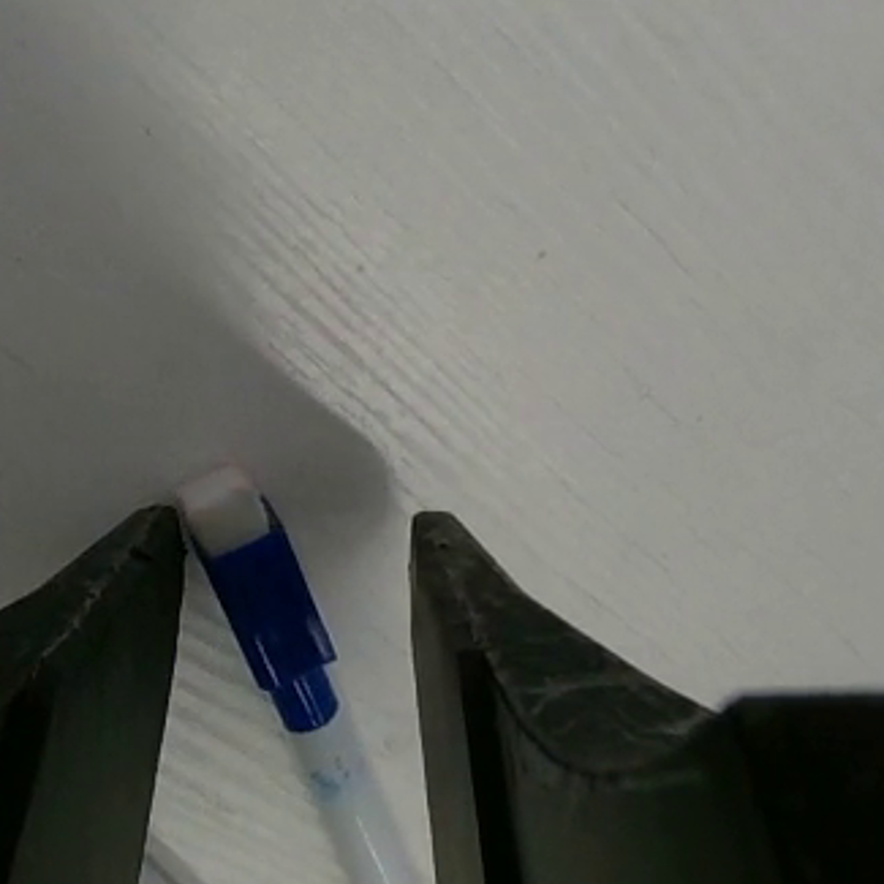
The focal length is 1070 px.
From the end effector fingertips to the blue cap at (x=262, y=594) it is 0.9 cm.
